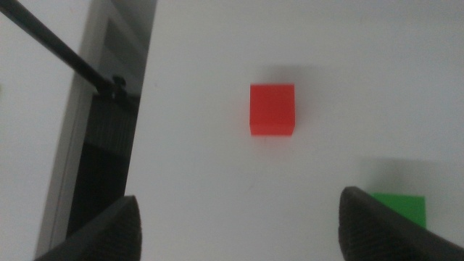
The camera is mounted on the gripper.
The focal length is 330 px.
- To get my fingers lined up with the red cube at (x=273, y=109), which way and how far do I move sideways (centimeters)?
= right: 4
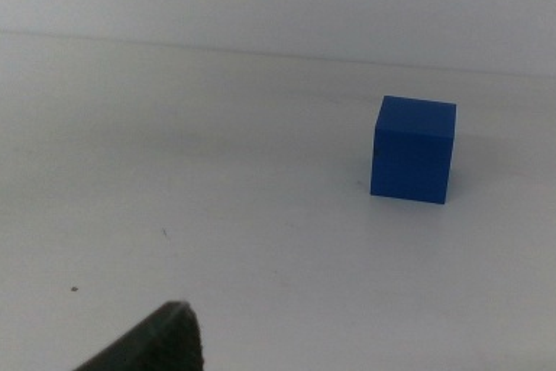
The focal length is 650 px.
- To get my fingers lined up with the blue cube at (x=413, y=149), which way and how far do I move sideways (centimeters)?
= right: 2
